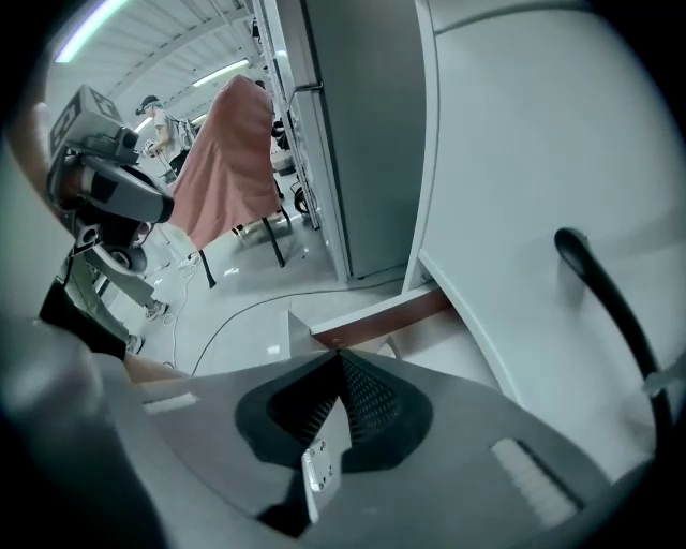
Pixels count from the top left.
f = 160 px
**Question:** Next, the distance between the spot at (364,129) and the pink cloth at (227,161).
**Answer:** 54.7 cm.

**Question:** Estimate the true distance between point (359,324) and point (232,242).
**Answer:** 144.5 cm.

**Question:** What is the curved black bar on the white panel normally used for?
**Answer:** Pulling a door or drawer open

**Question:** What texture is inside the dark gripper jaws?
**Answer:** The inside of the jaws has a fine, bumpy grid-like texture.

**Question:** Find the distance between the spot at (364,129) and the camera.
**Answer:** 31.7 cm.

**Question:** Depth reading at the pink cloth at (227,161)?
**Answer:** 49.4 cm.

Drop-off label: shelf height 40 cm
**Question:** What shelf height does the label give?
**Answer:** The label gives a shelf height of 40 cm.

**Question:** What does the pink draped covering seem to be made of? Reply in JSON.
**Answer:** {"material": "fabric"}

